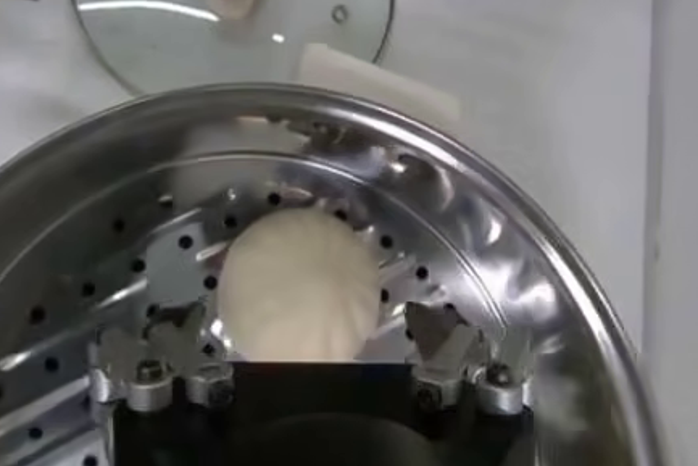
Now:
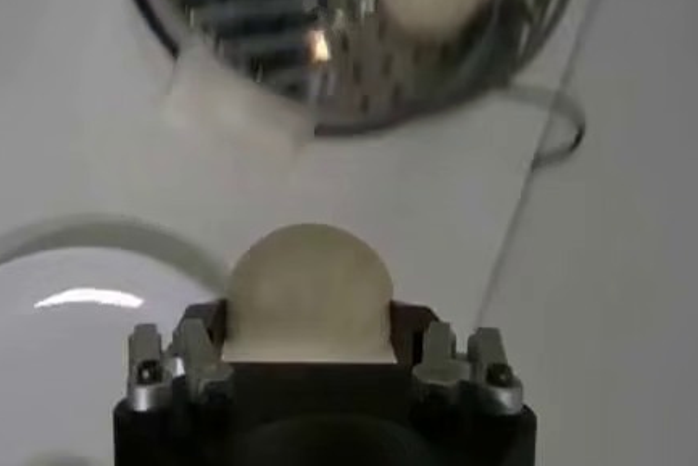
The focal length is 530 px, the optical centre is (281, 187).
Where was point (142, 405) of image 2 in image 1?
on the gripper
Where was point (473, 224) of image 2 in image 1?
out of view
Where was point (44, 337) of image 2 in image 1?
out of view
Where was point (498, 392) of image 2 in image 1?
on the gripper
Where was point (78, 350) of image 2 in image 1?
out of view
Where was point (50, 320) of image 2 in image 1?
out of view
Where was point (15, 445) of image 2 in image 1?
out of view
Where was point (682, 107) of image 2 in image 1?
out of view
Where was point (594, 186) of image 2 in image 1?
out of view
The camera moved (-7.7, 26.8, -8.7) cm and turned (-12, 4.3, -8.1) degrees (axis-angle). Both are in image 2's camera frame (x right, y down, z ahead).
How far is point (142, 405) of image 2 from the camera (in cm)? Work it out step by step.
In image 1: it moves with the camera, so can't triangulate
Depth by eye ≈ 13.6 cm
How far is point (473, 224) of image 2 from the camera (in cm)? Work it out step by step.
In image 1: out of view, so can't triangulate
Depth by eye ≈ 53.0 cm
